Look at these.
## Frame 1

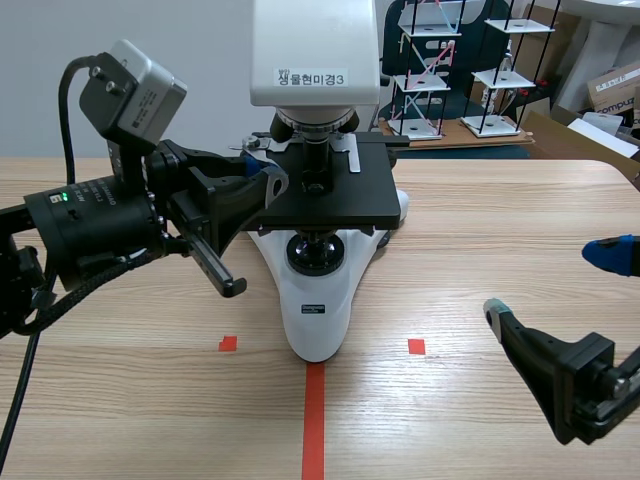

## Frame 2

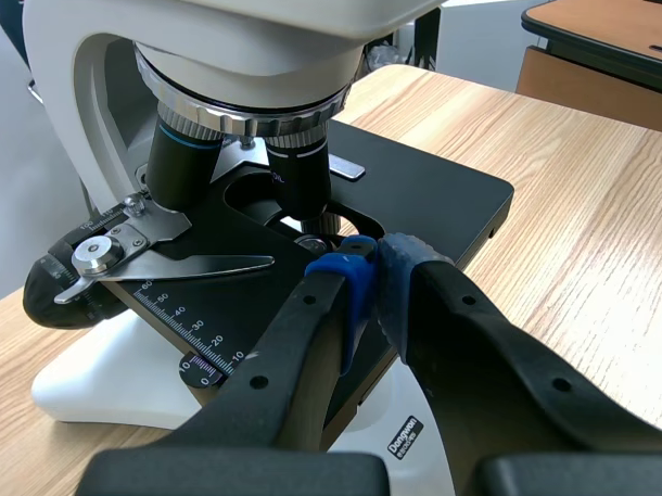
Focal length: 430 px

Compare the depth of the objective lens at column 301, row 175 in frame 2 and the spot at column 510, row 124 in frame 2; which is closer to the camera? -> objective lens at column 301, row 175 in frame 2
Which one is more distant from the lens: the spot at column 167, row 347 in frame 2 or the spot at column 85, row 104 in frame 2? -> spot at column 167, row 347 in frame 2
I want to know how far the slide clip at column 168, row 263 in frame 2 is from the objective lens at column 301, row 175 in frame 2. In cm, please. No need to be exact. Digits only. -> 6
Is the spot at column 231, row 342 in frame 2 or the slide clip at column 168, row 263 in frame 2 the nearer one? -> spot at column 231, row 342 in frame 2
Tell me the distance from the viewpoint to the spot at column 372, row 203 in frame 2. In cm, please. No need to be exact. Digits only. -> 18
